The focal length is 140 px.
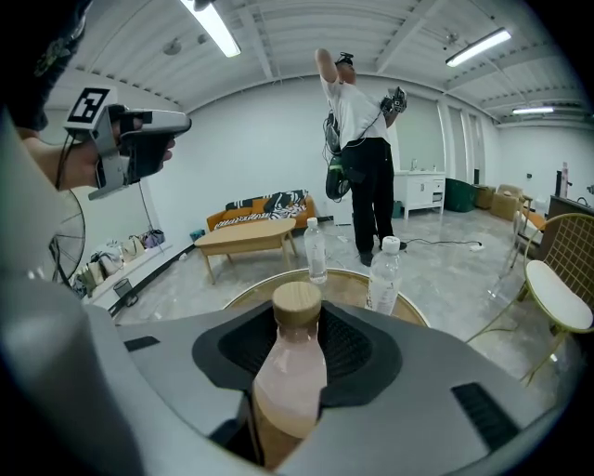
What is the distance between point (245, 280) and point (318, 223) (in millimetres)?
1657

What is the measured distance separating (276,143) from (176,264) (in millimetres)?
2651

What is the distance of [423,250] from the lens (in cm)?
119.7

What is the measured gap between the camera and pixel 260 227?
1.283 meters

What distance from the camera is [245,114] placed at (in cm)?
200.8

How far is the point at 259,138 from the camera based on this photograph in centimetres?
217.0

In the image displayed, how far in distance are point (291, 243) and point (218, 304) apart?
105.5 centimetres

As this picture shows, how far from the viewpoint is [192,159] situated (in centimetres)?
226.3

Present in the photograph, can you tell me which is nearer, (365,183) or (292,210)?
(365,183)

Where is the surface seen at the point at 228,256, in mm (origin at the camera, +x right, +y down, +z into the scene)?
(-956, 309, 1819)

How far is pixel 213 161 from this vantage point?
2.299 m

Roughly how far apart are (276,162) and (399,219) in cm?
236.8

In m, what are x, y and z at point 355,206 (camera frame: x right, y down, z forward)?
(0.478, -0.221, 1.095)

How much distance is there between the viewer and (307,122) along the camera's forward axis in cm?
206.1

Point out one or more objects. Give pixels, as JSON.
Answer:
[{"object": "container", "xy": [289, 373]}, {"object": "round wooden cap", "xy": [297, 298]}]

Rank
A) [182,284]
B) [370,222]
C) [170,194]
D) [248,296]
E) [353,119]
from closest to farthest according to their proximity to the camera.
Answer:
[248,296] → [353,119] → [370,222] → [182,284] → [170,194]

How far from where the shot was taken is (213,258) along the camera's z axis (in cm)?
189.8
